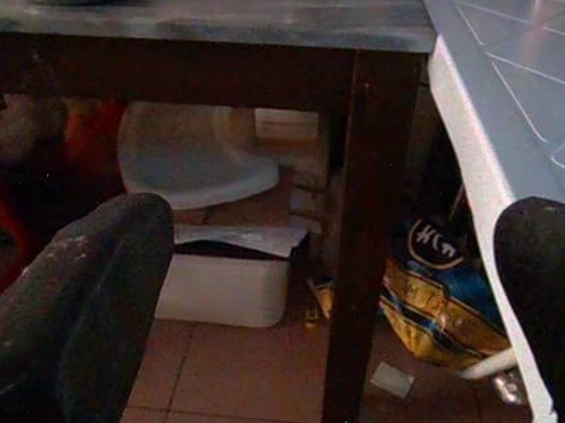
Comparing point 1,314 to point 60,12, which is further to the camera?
point 60,12

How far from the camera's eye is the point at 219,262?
946mm

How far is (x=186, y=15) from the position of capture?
0.46m

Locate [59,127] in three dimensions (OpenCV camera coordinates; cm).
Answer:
(-42.7, -16.1, 100.8)

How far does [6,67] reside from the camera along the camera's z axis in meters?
0.48

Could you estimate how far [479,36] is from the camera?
1.356 ft

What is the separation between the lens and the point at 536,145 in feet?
0.88

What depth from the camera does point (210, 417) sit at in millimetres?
926

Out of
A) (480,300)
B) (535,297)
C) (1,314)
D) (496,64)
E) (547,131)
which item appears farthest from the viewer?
(480,300)

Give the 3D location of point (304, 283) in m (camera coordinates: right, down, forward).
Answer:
(0.050, 0.158, 1.137)

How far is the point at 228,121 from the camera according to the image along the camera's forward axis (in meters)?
0.97

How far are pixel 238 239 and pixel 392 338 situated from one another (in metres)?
0.38

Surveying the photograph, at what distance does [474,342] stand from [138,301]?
0.84 meters

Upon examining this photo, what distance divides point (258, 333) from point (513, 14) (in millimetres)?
783

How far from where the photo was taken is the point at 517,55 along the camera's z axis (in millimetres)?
376

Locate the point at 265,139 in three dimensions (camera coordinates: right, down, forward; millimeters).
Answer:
(-30, -132, 946)

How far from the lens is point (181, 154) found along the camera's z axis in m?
0.95

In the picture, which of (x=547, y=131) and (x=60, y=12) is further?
(x=60, y=12)

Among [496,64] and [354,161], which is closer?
[496,64]

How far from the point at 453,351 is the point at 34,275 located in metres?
0.88

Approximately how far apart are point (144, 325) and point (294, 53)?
388 millimetres

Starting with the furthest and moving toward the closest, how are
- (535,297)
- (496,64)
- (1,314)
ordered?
1. (496,64)
2. (535,297)
3. (1,314)

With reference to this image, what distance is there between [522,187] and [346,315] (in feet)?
1.58
